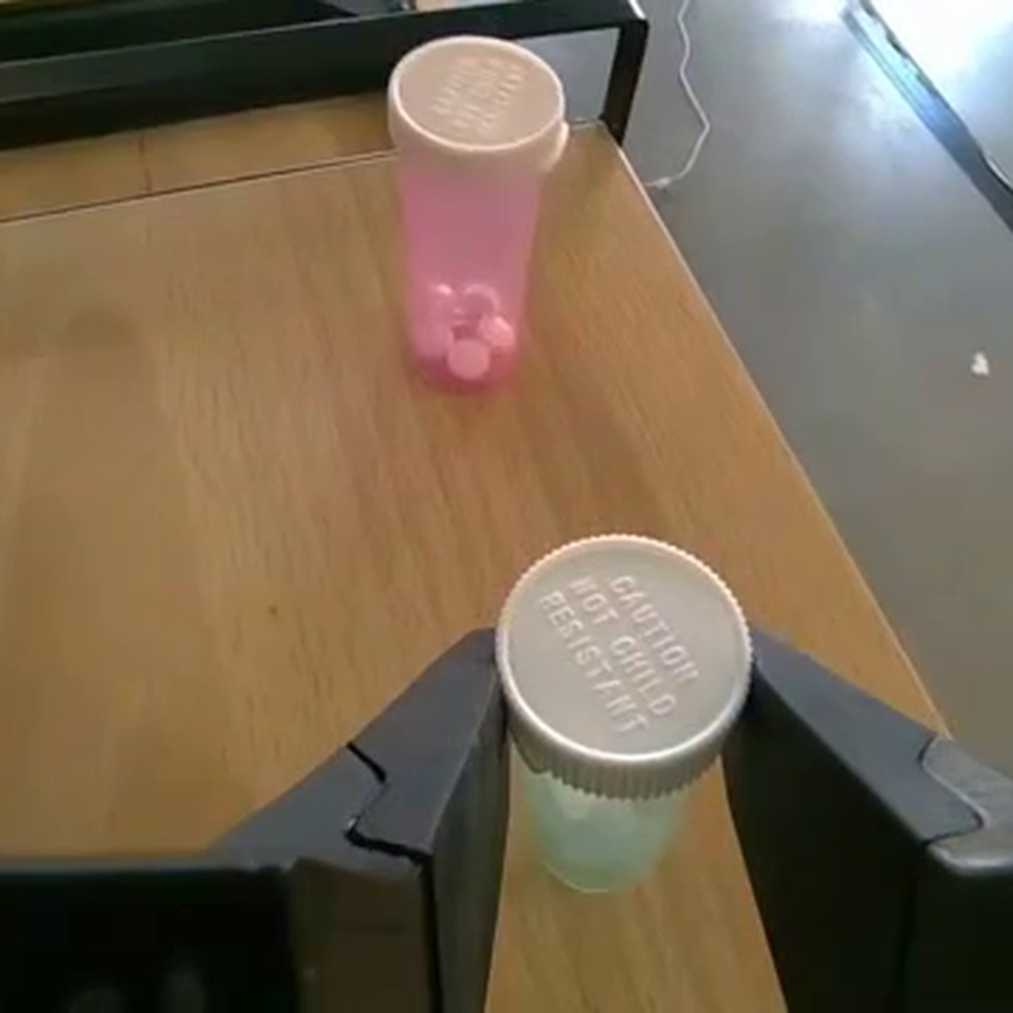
1. Which of the white cap at (626, 651) or the pink bottle at (476, 94) is the shorter distance from the camera?
[a] the white cap
[b] the pink bottle
a
2. For a 0.05 m opening, is the white cap at (626, 651) narrow enough?
[a] Yes
[b] No
a
